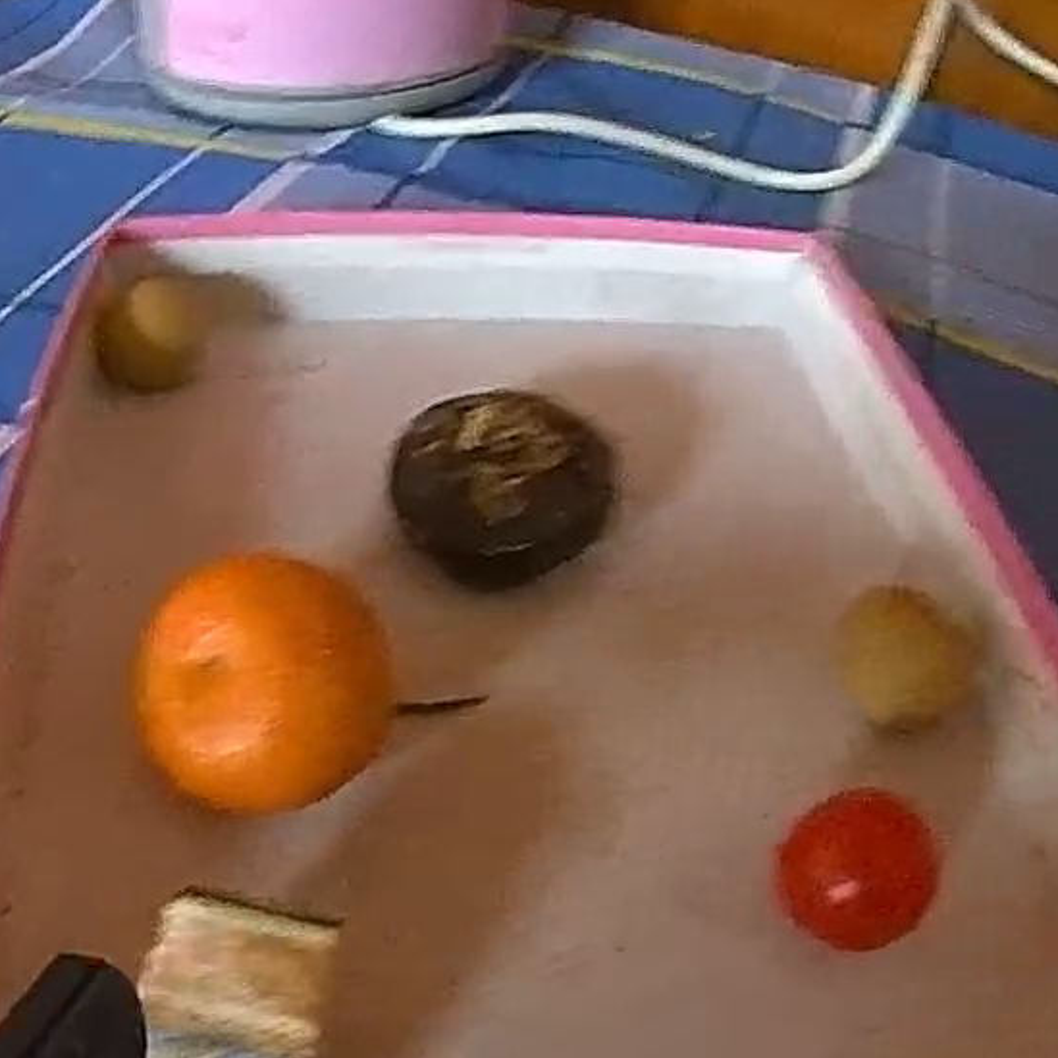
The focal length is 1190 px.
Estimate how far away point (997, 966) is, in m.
0.190
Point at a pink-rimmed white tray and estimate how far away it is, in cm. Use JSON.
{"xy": [451, 228], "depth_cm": 28.7}
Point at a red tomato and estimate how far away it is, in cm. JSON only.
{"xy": [856, 868], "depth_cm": 17.6}
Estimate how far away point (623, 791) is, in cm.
20.5
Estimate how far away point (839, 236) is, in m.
0.383
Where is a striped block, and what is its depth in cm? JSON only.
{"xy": [239, 1014], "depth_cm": 13.3}
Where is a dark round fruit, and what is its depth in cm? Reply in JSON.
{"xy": [502, 486], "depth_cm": 22.2}
